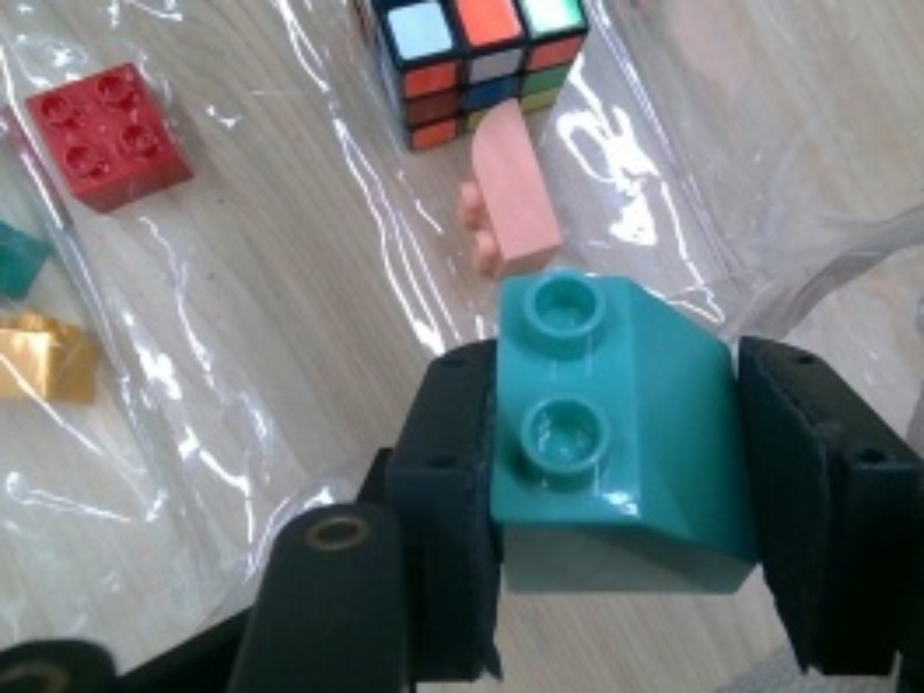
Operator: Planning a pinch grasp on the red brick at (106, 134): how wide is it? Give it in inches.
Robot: Around 1.2 in.
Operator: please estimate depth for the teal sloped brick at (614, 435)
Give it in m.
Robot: Around 0.085 m.
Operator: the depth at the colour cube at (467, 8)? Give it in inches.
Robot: Around 8.0 in.
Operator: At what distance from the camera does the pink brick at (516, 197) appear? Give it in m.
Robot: Around 0.228 m.
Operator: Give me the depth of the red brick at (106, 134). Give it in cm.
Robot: Around 21.9 cm.
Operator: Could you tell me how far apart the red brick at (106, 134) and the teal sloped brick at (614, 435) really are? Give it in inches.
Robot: Around 8.0 in.
